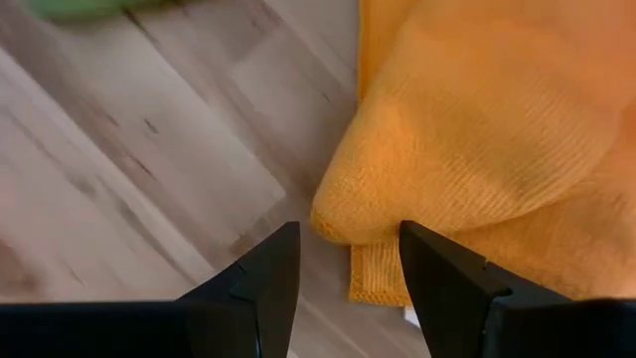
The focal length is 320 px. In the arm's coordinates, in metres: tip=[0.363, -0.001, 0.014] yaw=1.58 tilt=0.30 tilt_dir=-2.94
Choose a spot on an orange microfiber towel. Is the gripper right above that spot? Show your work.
Orange microfiber towel: at (487, 150)
Where the gripper would land: (353, 232)
Gap right in the image ≈ 0.043 m
Gap up in the image ≈ 0.029 m
Image right, in the arm's axes = (cos(yaw), sin(yaw)) = (cos(1.58), sin(1.58)) = (-0.009, 1.000)
Image up, in the arm's axes = (-sin(yaw), cos(yaw)) = (-1.000, -0.009)
Move = gap right · image right + gap up · image up = 0.043 · (-0.009, 1.000) + 0.029 · (-1.000, -0.009) = (-0.029, 0.043) m
Target = tip + move = (0.363, -0.001) + (-0.029, 0.043) = (0.334, 0.042) m
Length of the move = √((-0.029)² + 0.043²) = 0.052 m
Lined up (within 0.02 m)? 0.052 ≥ 0.02, so no
